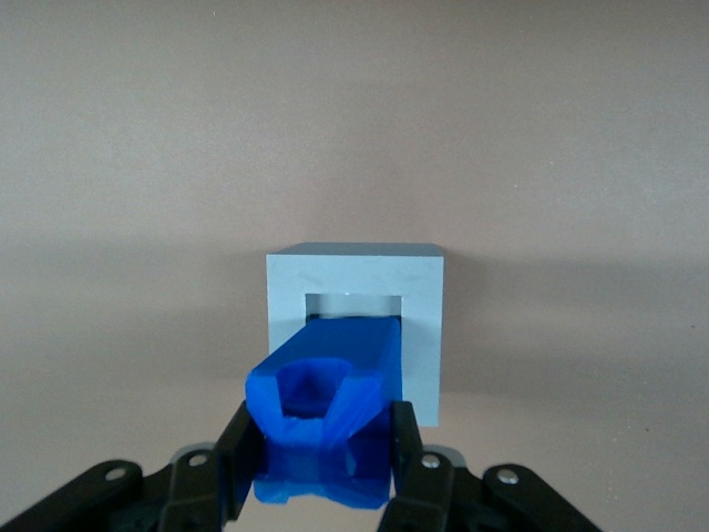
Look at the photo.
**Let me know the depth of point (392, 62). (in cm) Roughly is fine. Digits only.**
28

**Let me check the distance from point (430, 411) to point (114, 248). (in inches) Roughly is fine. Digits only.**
10

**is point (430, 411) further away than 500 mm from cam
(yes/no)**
no

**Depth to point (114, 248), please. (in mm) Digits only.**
309

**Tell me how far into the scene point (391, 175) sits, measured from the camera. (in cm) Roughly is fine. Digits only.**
28

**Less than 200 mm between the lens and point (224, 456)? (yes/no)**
yes

